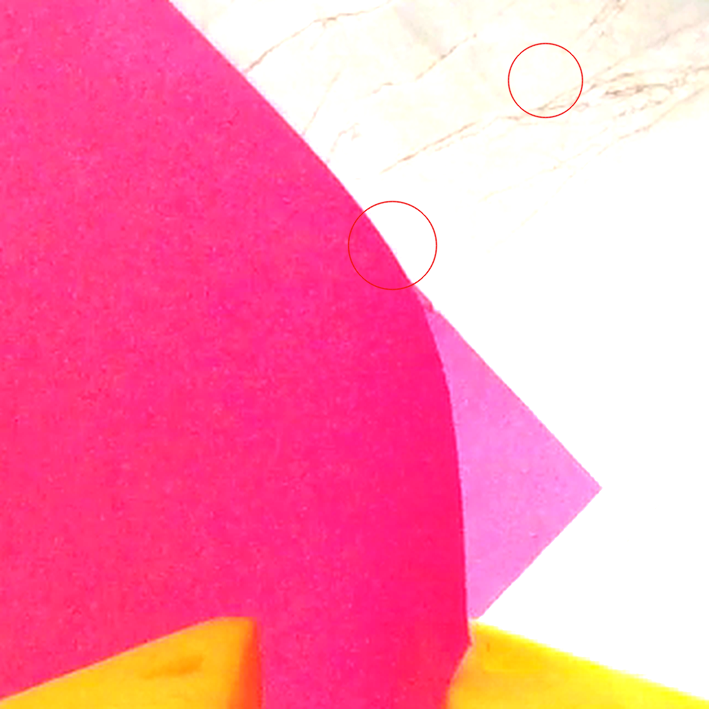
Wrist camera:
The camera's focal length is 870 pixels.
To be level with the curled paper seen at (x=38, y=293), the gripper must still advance 4.3 cm.
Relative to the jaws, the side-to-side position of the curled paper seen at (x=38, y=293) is 4.2 cm to the left.
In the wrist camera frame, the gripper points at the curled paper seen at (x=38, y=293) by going up.
